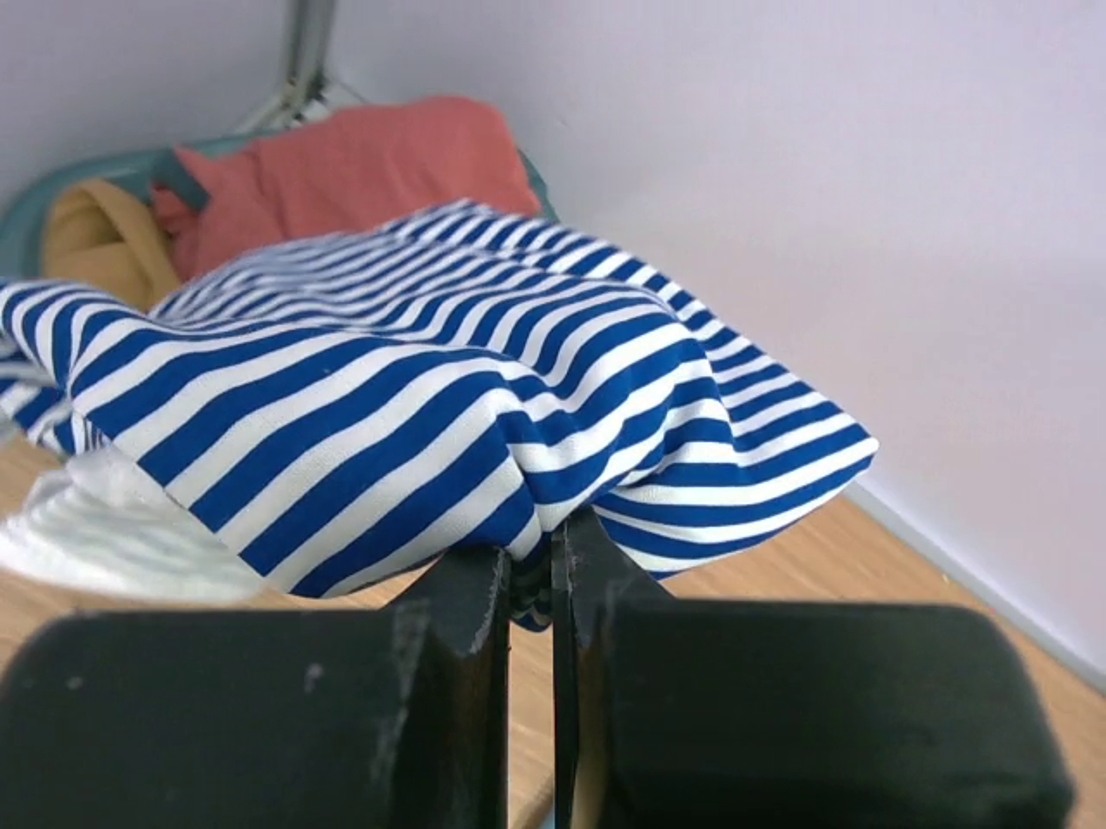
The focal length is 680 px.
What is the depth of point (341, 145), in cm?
43.4
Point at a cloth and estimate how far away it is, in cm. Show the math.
Position in the image: (363, 168)
Edges: (157, 215), (514, 147)
Apparent size = sqrt((514 - 157)**2 + (215 - 147)**2) = 363 px
Physical size ~ 22.9 cm
Depth = focal length * physical size / apparent size = 680 * 22.9 / 363 = 42.9 cm
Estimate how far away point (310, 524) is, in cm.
10.8
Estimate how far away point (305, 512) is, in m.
0.109
